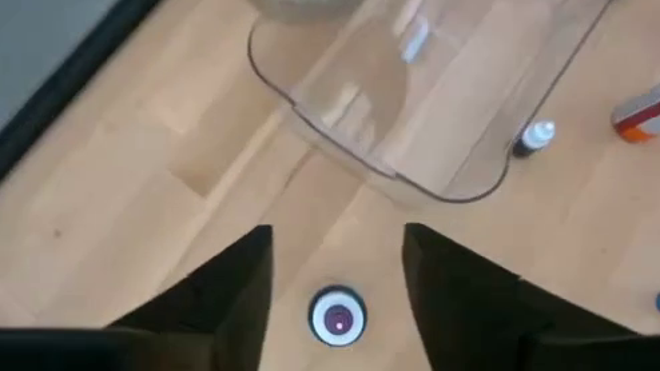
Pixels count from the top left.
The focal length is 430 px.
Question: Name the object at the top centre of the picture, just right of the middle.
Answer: It is a clear, see-through plastic container.

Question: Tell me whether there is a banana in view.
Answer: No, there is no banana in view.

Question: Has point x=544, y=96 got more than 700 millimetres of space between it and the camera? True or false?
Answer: false

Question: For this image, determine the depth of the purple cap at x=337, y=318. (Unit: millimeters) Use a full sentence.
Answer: Along the camera's viewing axis, the purple cap at x=337, y=318 is 307 millimetres out.

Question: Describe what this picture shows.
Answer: A gripper's two dark fingers reach over a light wooden surface holding a clear plastic container and several small items.

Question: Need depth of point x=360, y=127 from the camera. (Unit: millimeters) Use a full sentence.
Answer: Seen from the camera, point x=360, y=127 lies at a depth of 352 millimetres.

